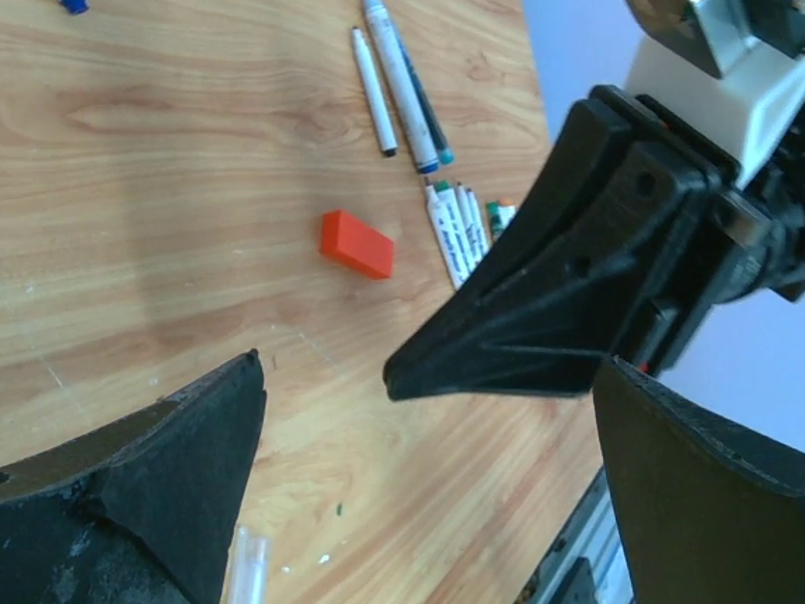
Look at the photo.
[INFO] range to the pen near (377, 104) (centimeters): 39.2
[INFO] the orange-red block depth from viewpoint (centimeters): 34.3
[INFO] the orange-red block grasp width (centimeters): 2.7
